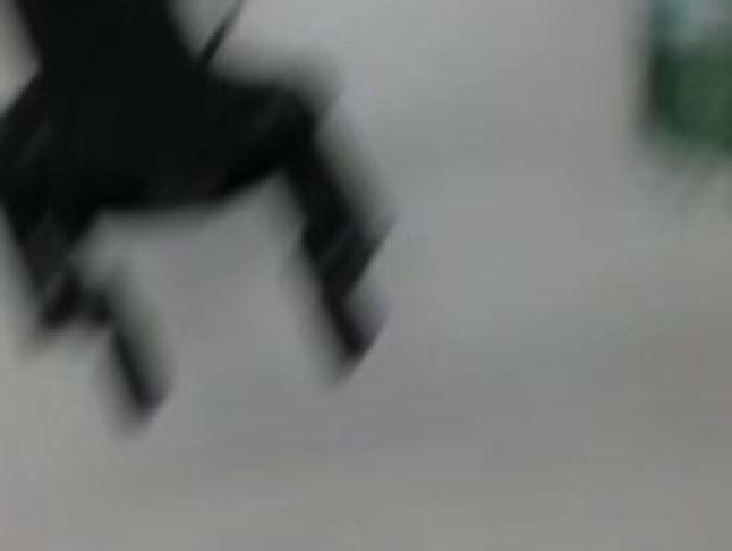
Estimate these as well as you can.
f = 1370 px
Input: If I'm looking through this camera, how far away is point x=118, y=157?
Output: 35 cm
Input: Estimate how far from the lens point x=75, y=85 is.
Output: 36 cm
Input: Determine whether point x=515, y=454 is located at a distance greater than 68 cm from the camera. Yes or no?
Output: no
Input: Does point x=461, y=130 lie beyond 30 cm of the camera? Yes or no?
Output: yes
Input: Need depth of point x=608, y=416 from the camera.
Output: 43 cm
